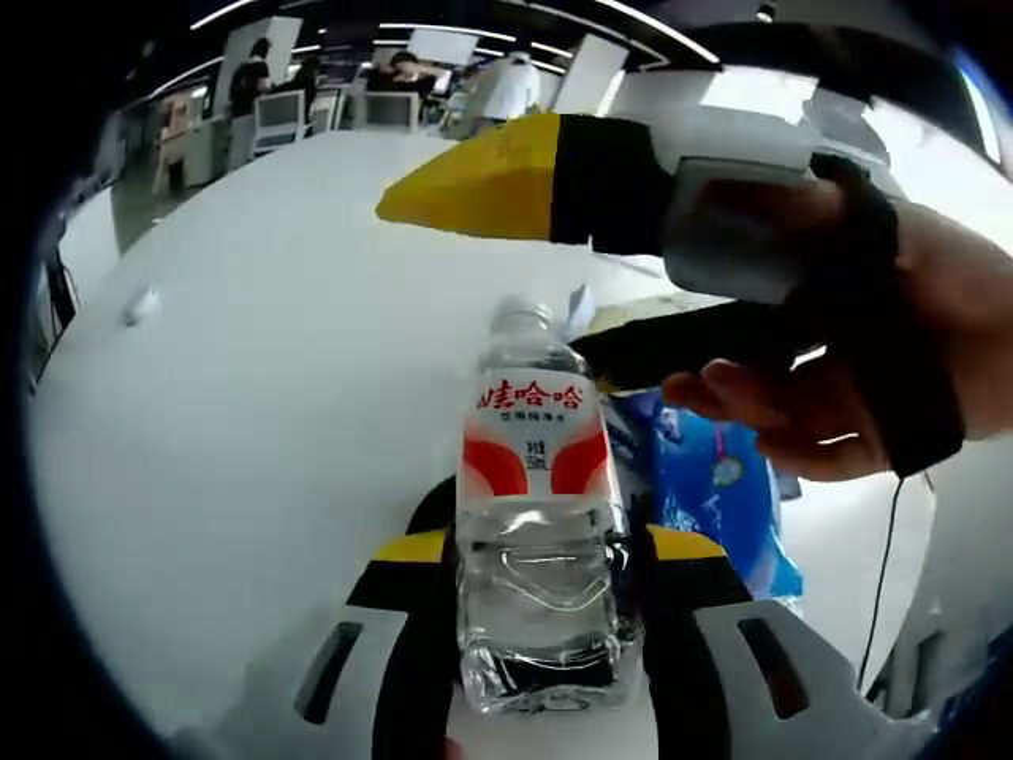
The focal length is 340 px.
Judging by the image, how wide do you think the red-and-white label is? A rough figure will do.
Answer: 0.05 m
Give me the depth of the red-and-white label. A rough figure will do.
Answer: 0.10 m
